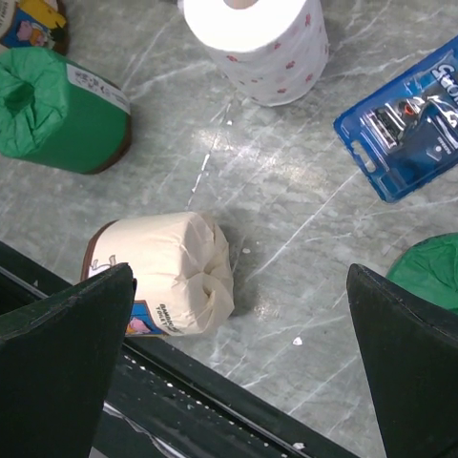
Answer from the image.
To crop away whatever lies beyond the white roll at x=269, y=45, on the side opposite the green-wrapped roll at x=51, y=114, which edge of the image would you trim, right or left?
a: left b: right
b
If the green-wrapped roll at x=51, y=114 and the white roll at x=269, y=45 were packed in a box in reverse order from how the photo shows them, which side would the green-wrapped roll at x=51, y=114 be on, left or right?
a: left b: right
b
